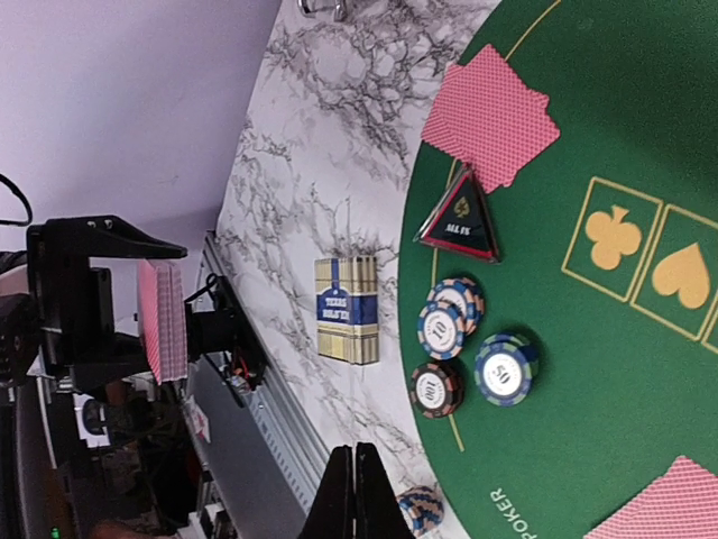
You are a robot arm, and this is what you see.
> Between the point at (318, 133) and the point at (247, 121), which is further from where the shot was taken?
point at (247, 121)
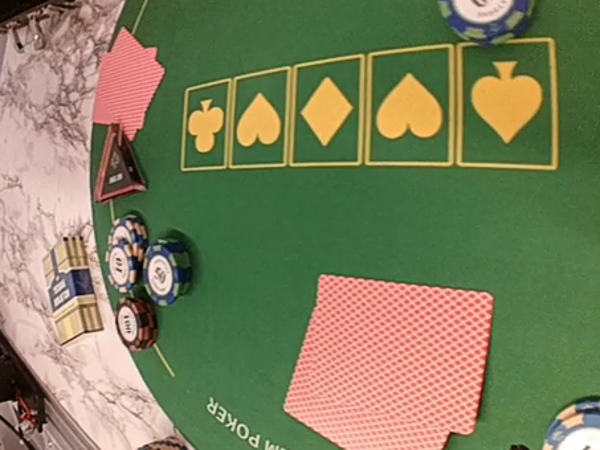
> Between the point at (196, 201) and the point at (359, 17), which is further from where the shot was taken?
point at (196, 201)
